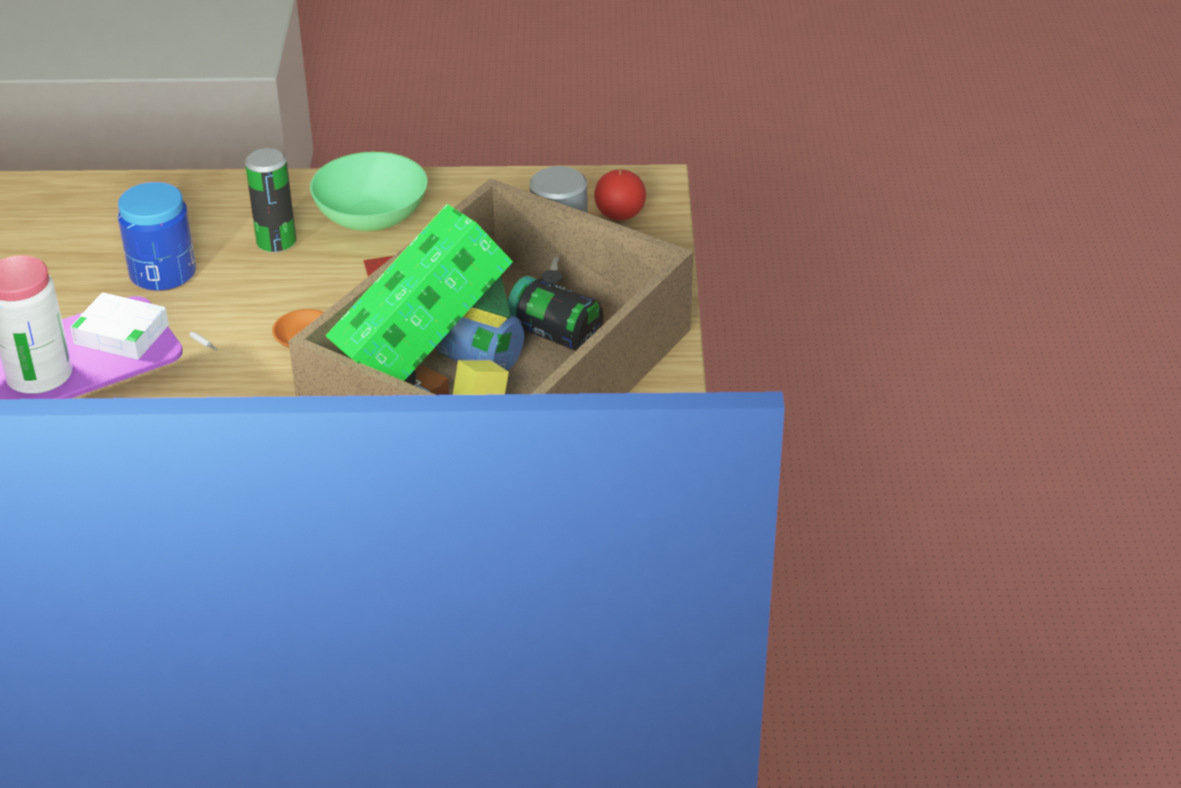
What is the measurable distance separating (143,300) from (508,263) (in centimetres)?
43.0

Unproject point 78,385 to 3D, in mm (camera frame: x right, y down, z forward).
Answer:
(-566, -10, 2178)

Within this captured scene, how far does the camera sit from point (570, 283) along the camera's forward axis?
251.3 centimetres

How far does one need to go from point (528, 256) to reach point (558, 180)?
0.10 metres

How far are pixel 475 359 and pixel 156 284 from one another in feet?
1.51

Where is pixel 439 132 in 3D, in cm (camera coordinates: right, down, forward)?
(-31.9, -55.4, 417.2)

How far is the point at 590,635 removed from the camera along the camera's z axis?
168.7 cm

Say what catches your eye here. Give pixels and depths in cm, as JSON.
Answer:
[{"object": "block", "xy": [480, 378], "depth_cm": 227.1}, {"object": "jar", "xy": [554, 312], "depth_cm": 238.7}]

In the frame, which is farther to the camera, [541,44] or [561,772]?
[541,44]

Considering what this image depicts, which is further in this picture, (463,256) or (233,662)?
(463,256)

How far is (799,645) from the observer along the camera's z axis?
3.02 m

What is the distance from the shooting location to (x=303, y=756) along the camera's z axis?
5.854 ft

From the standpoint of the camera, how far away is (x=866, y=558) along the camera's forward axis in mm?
3169

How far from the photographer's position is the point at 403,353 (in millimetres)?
2244

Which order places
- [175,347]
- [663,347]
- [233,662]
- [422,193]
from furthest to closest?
[422,193], [663,347], [175,347], [233,662]

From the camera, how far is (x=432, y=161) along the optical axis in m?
4.08

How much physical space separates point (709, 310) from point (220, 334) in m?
1.40

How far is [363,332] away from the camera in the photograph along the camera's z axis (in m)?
2.22
